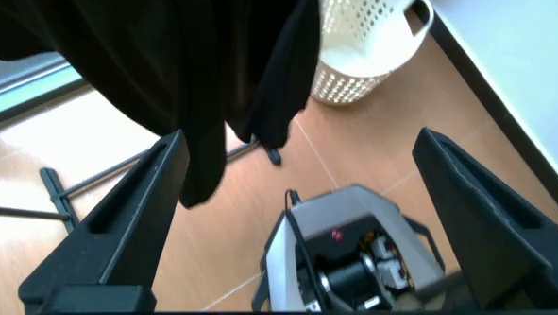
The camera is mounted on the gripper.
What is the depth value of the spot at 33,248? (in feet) Approx. 3.5 feet
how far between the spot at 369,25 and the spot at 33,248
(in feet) Approx. 5.0 feet
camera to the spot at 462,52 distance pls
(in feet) Approx. 4.8 feet
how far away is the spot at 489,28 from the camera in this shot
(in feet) Approx. 4.3 feet
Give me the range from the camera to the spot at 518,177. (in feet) Approx. 4.5 feet
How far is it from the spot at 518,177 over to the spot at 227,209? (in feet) Approx. 4.3 feet
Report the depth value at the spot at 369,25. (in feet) Approx. 4.1 feet
